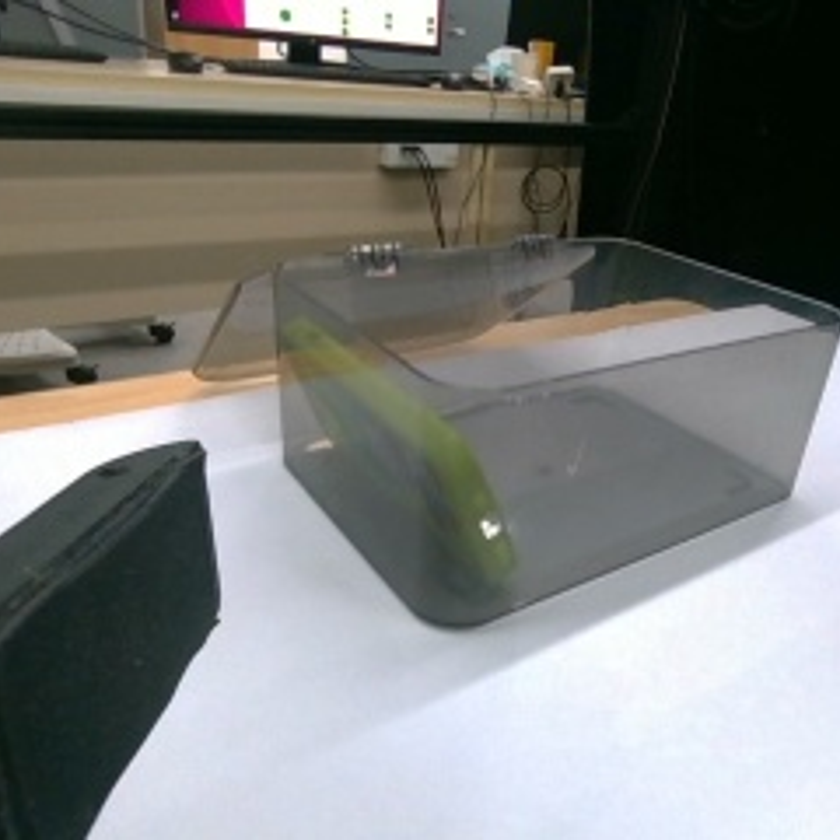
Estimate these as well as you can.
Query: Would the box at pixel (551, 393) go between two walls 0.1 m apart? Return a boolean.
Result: False
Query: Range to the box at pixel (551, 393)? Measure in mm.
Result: ~256 mm.
